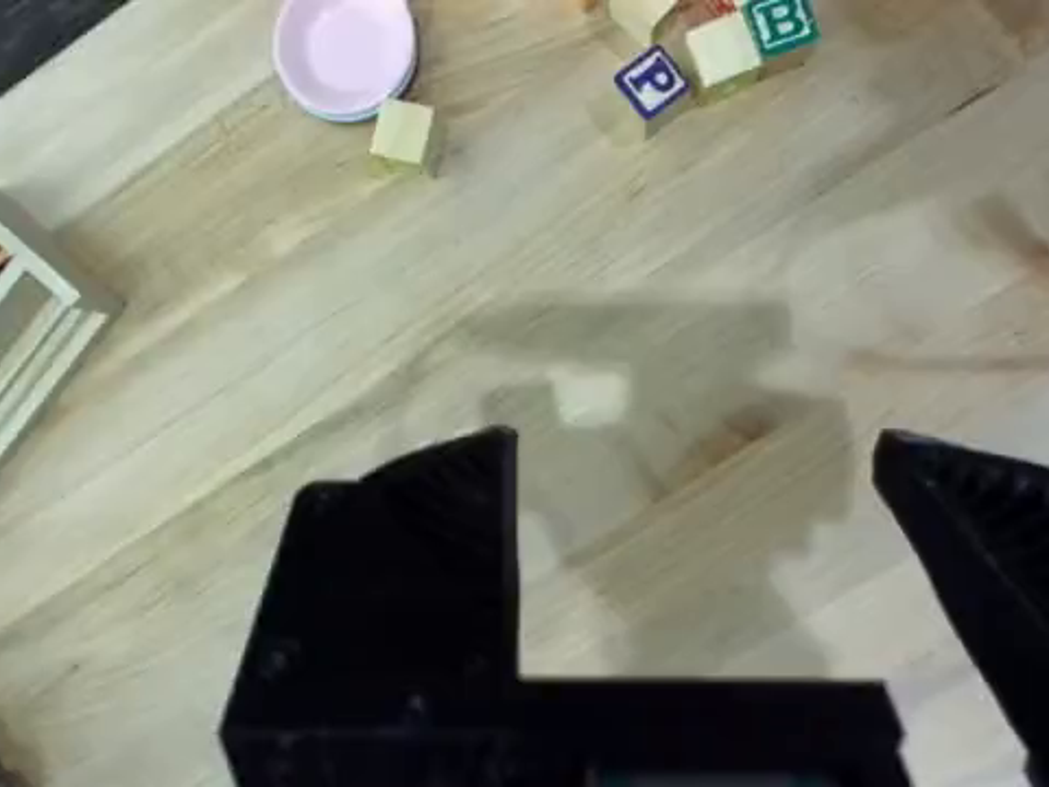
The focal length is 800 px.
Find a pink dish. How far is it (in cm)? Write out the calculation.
Position in the image: (346, 40)
Opposite edges: (274, 60), (414, 60)
Apparent span = 414 - 274 = 140 px
Real span: about 8.1 cm
Depth = focal length * real span / apparent span = 800 * 8.1 / 140 = 46.3 cm
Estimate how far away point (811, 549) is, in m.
0.418
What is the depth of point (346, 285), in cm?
45.5
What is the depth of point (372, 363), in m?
0.452
